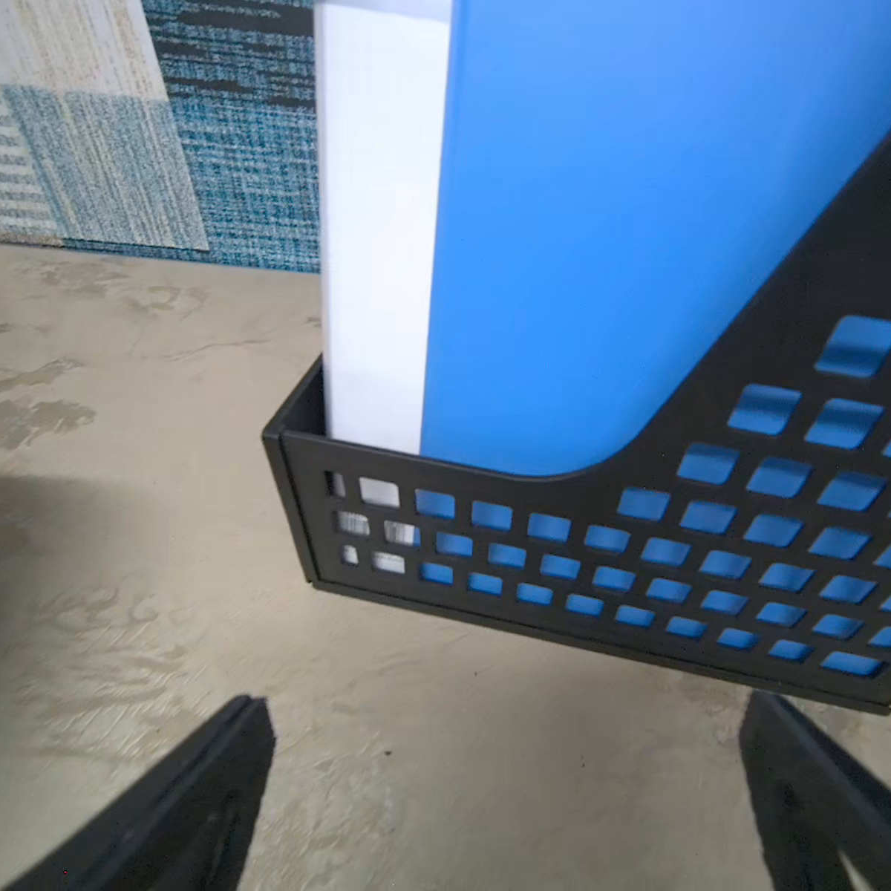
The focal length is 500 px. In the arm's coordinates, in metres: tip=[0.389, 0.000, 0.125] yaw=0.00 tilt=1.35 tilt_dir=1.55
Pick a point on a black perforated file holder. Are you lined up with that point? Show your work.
Black perforated file holder: pixel (843, 261)
Spot straight below the gripper: (479, 881)
Error right in the picture ≈ 0.065 m
Error up in the picture ≈ 0.064 m
Picture right, in the arm's axes = (cos(yaw), sin(yaw)) = (cos(0.00), sin(0.00)) = (1.000, 0.000)
Picture up, in the arm's axes = (-sin(yaw), cos(yaw)) = (0.000, 1.000)
Move = error right × picture right + error up × picture up = 0.065 × (1.000, 0.000) + 0.064 × (0.000, 1.000) = (0.065, 0.064) m
Goal = tip + move = (0.389, 0.000) + (0.065, 0.064) = (0.454, 0.064) m
Distance to move = √(0.065² + 0.064²) = 0.091 m
Lined up (within 0.02 m)? 0.091 ≥ 0.02, so no
